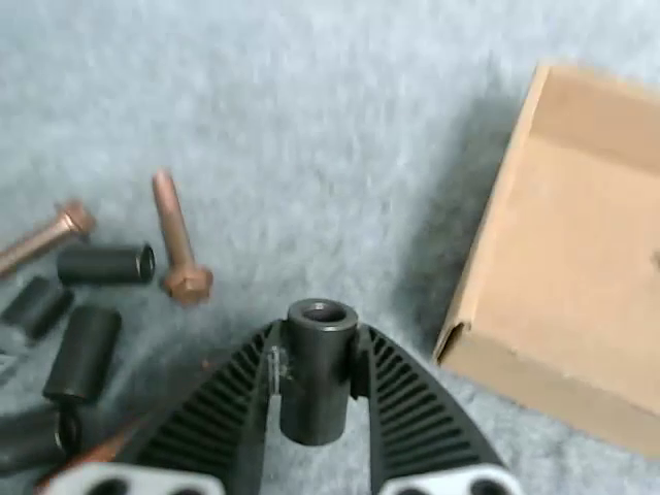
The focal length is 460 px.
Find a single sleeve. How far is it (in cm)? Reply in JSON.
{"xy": [315, 387], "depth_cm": 12.1}
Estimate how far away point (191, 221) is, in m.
0.22
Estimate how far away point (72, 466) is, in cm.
15.5
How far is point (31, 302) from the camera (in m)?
0.18
